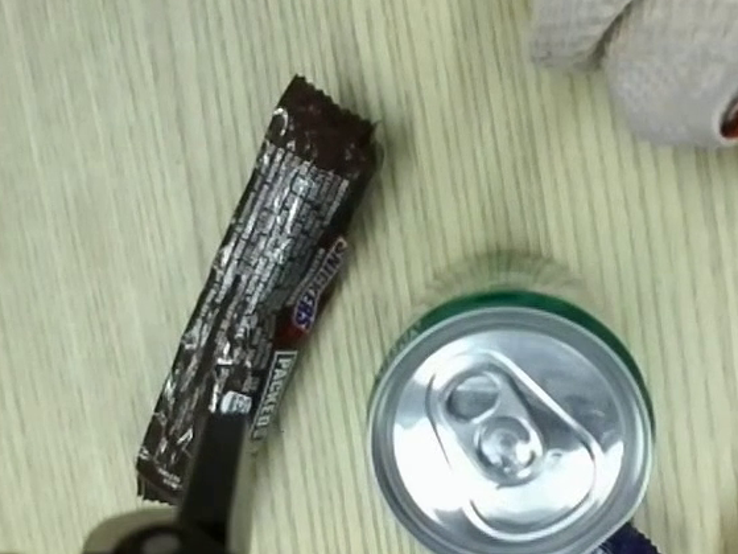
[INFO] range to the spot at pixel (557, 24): 221 millimeters.
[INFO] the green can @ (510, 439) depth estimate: 184 millimeters.
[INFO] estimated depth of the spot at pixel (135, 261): 297 millimeters.
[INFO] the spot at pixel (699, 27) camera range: 193 millimeters.
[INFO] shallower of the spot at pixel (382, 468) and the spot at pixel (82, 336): The spot at pixel (382, 468).
